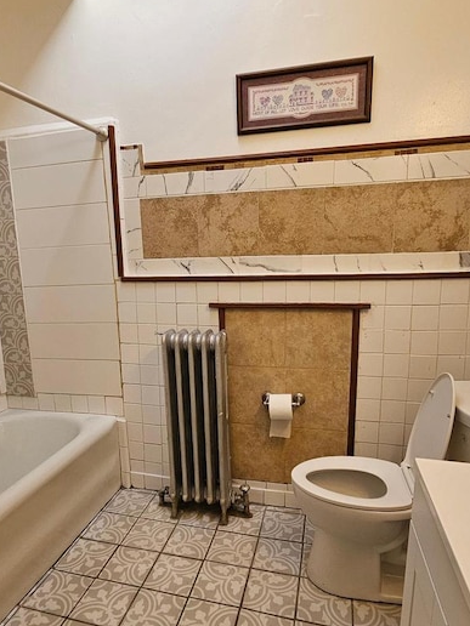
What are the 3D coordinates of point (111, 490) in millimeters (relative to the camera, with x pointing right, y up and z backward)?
(-642, -926, -2108)

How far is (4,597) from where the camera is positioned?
140 centimetres

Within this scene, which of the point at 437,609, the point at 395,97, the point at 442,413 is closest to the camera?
the point at 437,609

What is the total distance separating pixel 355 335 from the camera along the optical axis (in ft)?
6.05

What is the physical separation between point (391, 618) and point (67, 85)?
2.53 metres

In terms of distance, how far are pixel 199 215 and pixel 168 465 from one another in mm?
1244

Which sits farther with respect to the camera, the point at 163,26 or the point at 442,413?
the point at 163,26

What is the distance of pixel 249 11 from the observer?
1.80 meters

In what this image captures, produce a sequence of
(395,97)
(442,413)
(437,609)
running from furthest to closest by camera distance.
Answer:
(395,97)
(442,413)
(437,609)

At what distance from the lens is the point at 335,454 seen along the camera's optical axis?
193cm

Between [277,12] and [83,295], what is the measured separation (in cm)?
145

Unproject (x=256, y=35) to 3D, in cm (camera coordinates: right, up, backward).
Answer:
(8, 109, -180)

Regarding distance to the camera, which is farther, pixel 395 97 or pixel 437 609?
pixel 395 97

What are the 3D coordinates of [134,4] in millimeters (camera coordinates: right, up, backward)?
(-429, 1287, -1894)

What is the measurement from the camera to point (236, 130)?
6.10ft

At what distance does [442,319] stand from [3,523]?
1.82 meters

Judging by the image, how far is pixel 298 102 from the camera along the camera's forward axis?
5.88ft

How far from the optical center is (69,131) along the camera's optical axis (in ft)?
6.56

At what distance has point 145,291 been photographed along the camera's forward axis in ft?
6.62

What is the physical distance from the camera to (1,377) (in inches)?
89.2

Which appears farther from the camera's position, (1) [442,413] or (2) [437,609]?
(1) [442,413]

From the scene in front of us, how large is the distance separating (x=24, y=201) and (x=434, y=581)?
2192 millimetres

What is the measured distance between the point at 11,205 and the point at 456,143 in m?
1.98
